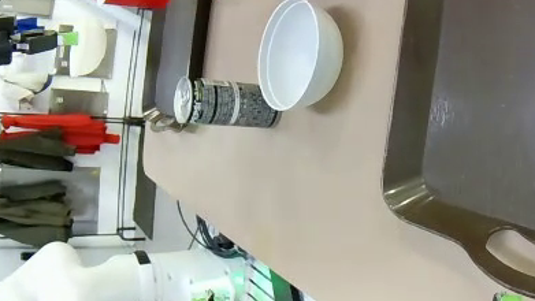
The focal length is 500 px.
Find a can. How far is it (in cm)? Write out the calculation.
Position in the image: (201, 101)
Endpoints: (226, 125), (228, 82)
Apparent size = √((228 − 226)² + (125 − 82)²) = 43 px
Physical size ≈ 4.7 cm
Distance = focal length × physical size / apparent size = 500 × 4.7 / 43 = 54.7 cm
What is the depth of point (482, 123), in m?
0.35
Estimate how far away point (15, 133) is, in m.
3.20
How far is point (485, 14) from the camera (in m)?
0.34
